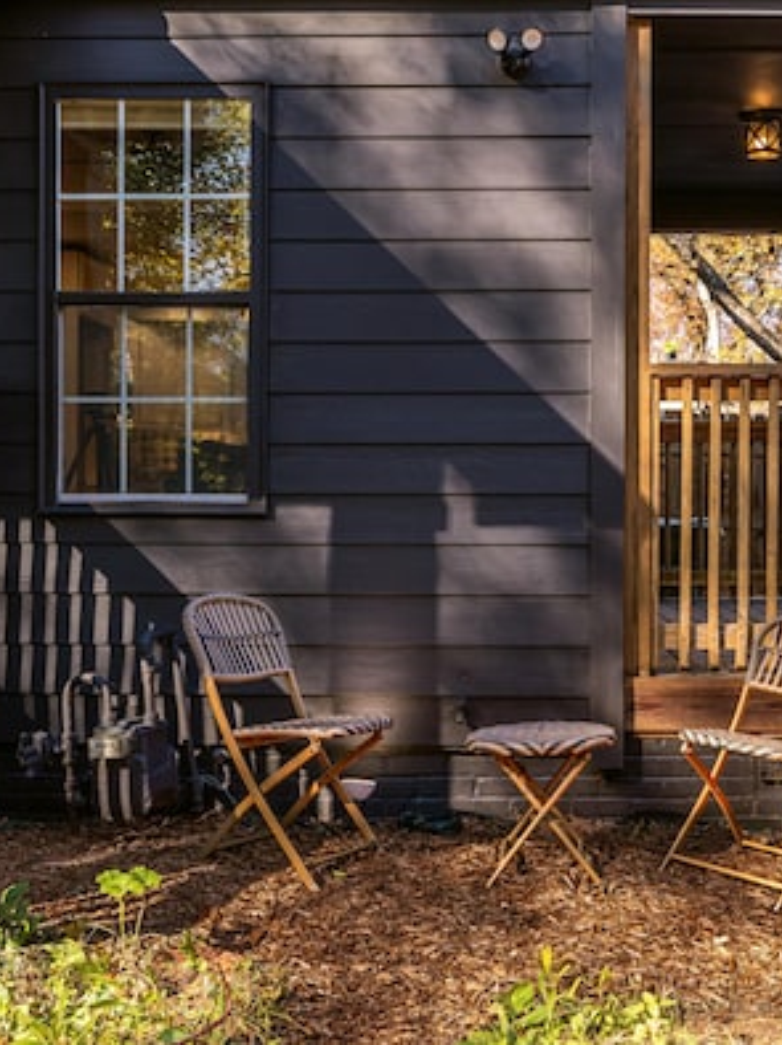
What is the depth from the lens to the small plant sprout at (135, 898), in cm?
256.1
